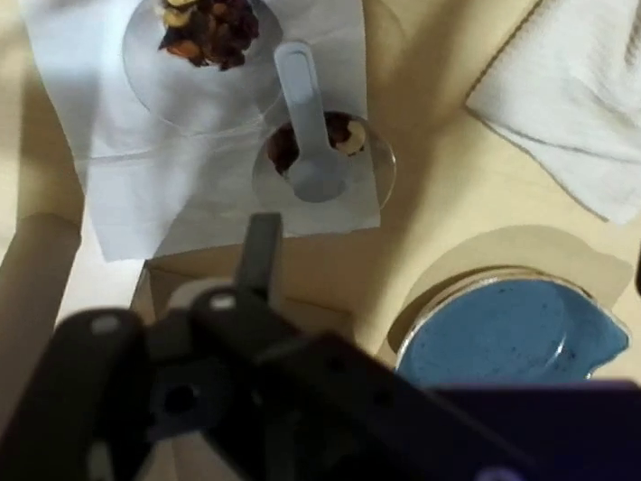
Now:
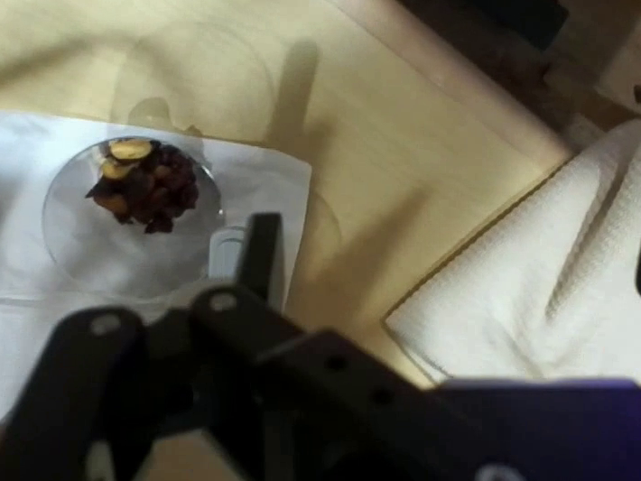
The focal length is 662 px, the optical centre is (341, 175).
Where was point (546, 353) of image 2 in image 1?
[632, 99]
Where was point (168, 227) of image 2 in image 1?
[240, 61]
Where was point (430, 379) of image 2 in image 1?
[519, 147]
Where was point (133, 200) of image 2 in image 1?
[201, 42]
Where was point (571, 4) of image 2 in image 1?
out of view
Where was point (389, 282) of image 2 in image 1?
[460, 65]
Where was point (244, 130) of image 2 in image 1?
out of view
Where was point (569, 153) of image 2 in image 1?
out of view
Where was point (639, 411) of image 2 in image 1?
on the gripper
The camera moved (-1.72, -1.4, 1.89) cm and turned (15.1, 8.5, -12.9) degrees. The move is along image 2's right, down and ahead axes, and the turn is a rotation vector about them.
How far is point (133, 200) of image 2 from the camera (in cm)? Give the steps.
In image 1: (201, 42)
Lens distortion: small
With the camera's turn undone = (201, 42) rotated by (-15.1, -8.5, 12.9) degrees = (114, 176)
Parallax in y = 176 - 200 = -24 px
Pixels from centre = 176 - 175 = 1 px
Depth = (focal length * move down - pixels from centre * move ahead) / parallax = (662 * (-1.4) - 1 * 1.89) / (-24) = (-926.8 - 1.89) / (-24) = -928.69 / (-24) = 38.7 cm
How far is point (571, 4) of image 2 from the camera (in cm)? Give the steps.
In image 1: out of view, so can't triangulate
Depth by eye ≈ 123.8 cm
